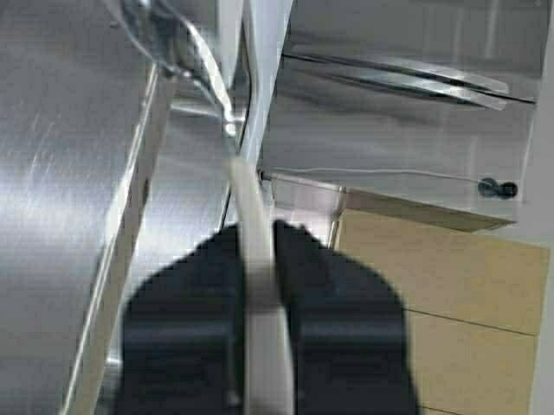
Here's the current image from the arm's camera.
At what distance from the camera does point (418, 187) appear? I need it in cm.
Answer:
Roughly 185.3 cm.
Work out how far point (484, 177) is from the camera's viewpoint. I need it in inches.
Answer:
I'd say 71.8 in.
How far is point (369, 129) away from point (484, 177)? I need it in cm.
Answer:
My estimate is 39.6 cm.
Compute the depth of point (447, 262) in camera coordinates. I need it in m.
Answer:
Around 2.052 m.
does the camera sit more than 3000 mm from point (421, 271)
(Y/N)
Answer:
N
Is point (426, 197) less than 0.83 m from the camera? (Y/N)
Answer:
N
